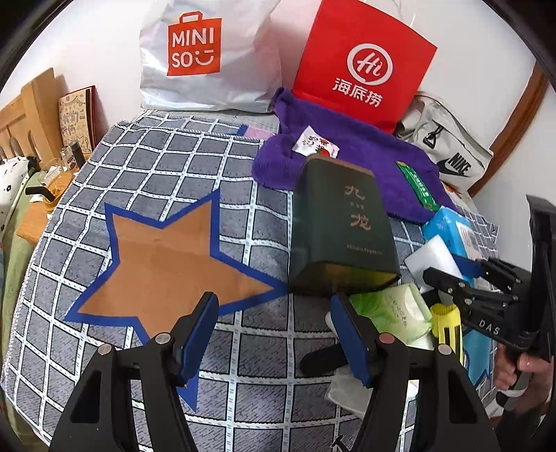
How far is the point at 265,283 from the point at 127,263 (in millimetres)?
124

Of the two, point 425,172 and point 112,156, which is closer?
point 112,156

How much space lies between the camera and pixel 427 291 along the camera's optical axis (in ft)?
0.585

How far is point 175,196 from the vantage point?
0.203 m

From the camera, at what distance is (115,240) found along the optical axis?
0.521 feet

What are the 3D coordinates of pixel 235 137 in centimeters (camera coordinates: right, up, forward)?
(-5.5, 14.8, 27.3)

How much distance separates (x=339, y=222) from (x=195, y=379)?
0.156 metres

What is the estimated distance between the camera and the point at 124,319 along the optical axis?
13.1 centimetres

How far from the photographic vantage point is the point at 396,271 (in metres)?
0.140

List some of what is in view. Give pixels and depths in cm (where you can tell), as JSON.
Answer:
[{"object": "white Miniso bag", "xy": [209, 52]}, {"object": "tin", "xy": [342, 223], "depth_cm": 14.9}, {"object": "red paper bag", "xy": [361, 66]}]

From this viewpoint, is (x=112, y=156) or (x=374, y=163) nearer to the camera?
(x=112, y=156)

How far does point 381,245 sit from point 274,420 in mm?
157

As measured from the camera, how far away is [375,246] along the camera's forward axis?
0.145m

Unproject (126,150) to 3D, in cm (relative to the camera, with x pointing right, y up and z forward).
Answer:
(-19.7, 12.1, 21.5)

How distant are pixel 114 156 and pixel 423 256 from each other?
394mm

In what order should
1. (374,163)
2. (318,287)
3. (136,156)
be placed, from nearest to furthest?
(318,287)
(136,156)
(374,163)

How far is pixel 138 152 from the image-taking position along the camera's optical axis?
22.0 cm

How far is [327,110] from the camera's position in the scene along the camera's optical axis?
1.081 feet
